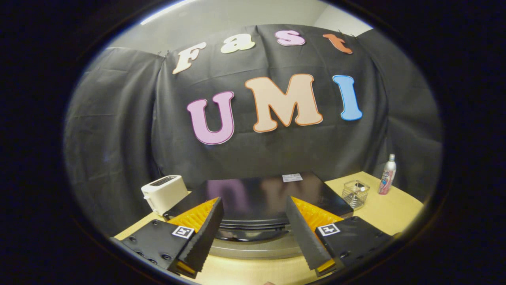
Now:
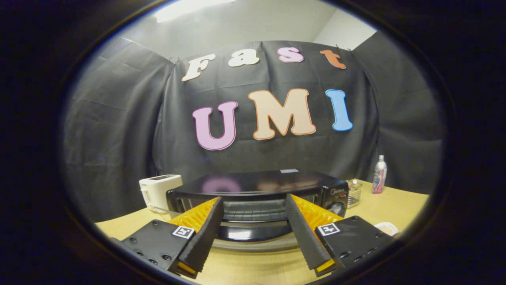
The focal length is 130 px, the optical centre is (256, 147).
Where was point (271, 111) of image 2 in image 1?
[272, 100]
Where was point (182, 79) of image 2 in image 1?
[173, 72]
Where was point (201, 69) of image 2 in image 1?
[192, 60]
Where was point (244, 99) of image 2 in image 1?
[240, 87]
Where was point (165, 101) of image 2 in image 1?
[158, 97]
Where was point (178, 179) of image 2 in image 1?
[180, 181]
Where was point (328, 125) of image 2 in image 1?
[336, 113]
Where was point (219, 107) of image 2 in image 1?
[214, 99]
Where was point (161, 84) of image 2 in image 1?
[152, 81]
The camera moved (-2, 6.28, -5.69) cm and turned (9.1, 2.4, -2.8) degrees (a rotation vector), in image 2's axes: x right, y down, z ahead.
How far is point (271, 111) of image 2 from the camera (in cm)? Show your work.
In image 1: (272, 100)
Lens distortion: too large to triangulate
Depth by eye ≈ 67.9 cm
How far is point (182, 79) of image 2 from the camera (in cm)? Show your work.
In image 1: (173, 72)
Lens distortion: too large to triangulate
Depth by eye ≈ 78.2 cm
